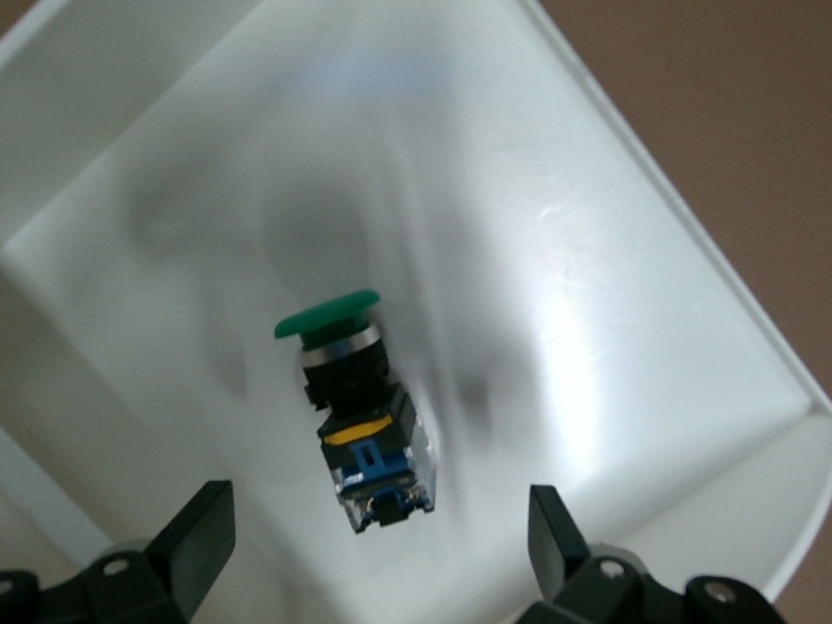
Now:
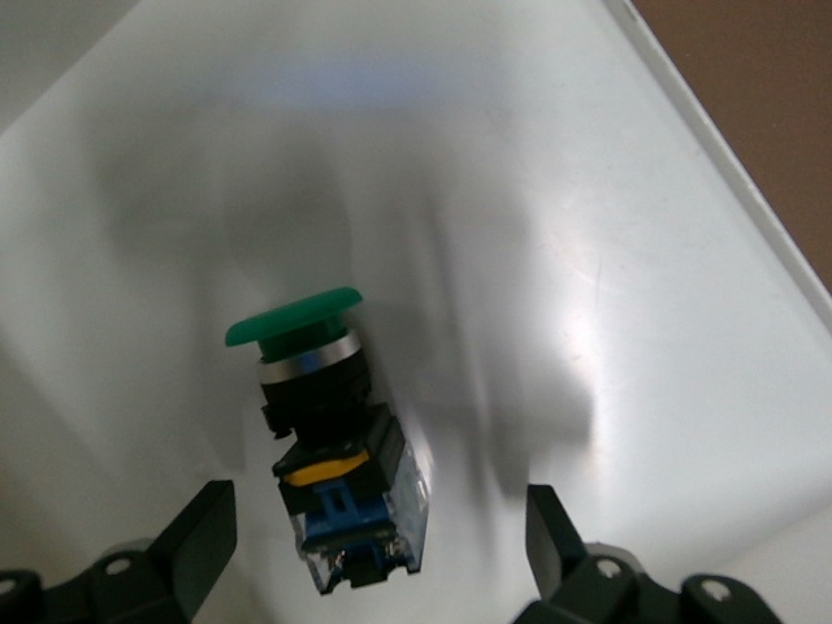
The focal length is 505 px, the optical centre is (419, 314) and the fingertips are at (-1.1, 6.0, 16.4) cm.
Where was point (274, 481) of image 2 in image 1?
[317, 442]
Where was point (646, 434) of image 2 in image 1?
[609, 401]
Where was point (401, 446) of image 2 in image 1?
[413, 416]
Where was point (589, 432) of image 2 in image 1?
[563, 400]
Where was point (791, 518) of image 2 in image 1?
[723, 464]
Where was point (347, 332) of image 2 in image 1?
[370, 324]
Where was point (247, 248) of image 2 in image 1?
[282, 260]
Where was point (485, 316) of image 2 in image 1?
[477, 309]
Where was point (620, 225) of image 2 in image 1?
[582, 234]
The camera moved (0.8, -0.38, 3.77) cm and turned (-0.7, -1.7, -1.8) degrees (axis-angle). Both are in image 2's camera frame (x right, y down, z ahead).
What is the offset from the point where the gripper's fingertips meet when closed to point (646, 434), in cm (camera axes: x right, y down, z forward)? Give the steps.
Same point in image 1: (609, 401)
Lens distortion: small
With the camera's turn undone = (609, 401) rotated by (0.7, 1.7, 1.8) degrees = (623, 402)
Disparity in y = 402 − 434 = -32 px
Pixels from centre = 402 − 314 = 88 px
Depth = (focal length × move down − pixels from centre × move ahead) ÷ disparity = (505 × (-0.38) − 88 × 3.77) ÷ (-32) = (-191.9 − 331.76) ÷ (-32) = -523.66 ÷ (-32) = 16.4 cm
Right of the camera ≈ 7.5 cm
Down from the camera ≈ 4.0 cm
From the fingertips = (right, down, depth) − fingertips = (7.5, 4.0, 16.4) − (-1.1, 6.0, 16.4) = (8.6, -2.0, 0.0) cm
Is that point where the fingertips would close? no
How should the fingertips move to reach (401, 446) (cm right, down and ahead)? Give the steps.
Same point in image 1: (413, 416)
Lens distortion: small
With the camera's turn undone = (413, 416) rotated by (0.7, 1.7, 1.8) degrees = (425, 410)
Disparity in y = 410 − 446 = -36 px
Pixels from centre = 410 − 314 = 96 px
Depth = (focal length × move down − pixels from centre × move ahead) ÷ disparity = (505 × (-0.38) − 96 × 3.77) ÷ (-36) = (-191.9 − 361.92) ÷ (-36) = -553.82 ÷ (-36) = 15.4 cm
Right of the camera = (x − centre x) × depth ÷ focal length = (401 − 419) × 15.4 ÷ 505 = -0.5 cm
Down from the camera = (y − centre y) × depth ÷ focal length = (446 − 314) × 15.4 ÷ 505 = 4.0 cm
From the fingertips = (right, down, depth) − fingertips = (-0.5, 4.0, 15.4) − (-1.1, 6.0, 16.4) = (0.6, -2.0, -1.0) cm
Is that point where the fingertips would close? no
